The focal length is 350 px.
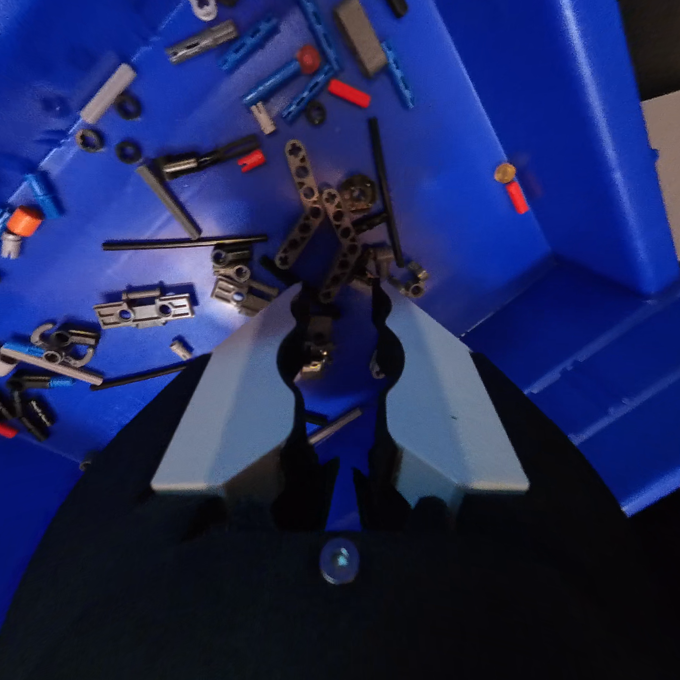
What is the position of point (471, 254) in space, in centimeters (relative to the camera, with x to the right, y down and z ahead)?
(6.6, -4.4, 17.0)

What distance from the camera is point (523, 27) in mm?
96

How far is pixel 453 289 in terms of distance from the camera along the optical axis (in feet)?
0.588

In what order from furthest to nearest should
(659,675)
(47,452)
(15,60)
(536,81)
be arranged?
1. (47,452)
2. (536,81)
3. (15,60)
4. (659,675)

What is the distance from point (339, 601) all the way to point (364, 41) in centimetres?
15.2

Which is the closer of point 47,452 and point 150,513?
point 150,513

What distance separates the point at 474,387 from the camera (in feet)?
0.275

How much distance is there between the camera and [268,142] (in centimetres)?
13.0

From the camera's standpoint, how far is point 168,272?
5.87 inches

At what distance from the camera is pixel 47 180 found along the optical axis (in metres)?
0.124

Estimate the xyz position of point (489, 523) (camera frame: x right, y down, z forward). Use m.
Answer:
(0.025, 0.030, 0.059)

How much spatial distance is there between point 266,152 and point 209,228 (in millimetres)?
39

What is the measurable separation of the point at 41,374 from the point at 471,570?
18.7cm

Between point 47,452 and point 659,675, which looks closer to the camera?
point 659,675

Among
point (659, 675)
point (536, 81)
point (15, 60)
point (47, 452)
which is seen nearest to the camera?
point (659, 675)

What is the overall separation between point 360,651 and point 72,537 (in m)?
0.048

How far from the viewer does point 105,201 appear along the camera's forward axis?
0.430 ft

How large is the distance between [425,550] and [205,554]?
32mm

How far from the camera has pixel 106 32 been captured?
0.304ft

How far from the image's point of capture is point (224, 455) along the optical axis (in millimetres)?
69

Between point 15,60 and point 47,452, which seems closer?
point 15,60

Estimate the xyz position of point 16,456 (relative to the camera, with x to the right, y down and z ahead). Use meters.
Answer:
(-0.155, 0.055, 0.172)

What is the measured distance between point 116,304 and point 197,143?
0.073m
